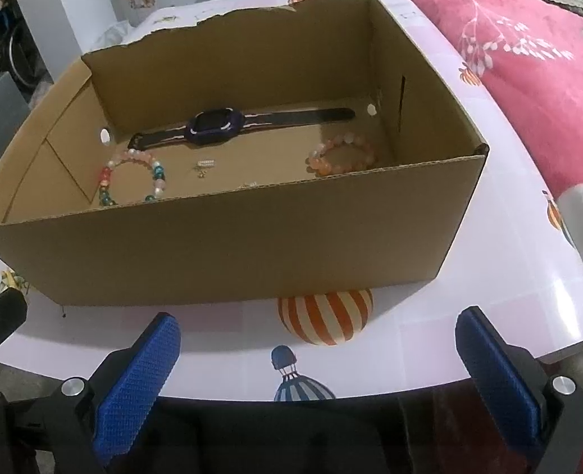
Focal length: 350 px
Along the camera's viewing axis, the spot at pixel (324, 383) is 18.9 centimeters out.
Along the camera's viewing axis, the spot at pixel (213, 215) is 14.2 centimeters out.
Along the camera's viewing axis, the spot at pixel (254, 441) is 17.8 centimeters out.
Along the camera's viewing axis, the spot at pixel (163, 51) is 27.5 centimeters out.
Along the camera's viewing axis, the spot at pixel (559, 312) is 16.3 centimeters out.
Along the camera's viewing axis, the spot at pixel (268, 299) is 22.3 centimeters out.
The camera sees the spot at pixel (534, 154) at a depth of 23.9 centimeters.
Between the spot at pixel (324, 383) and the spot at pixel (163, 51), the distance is 30.6 centimeters.
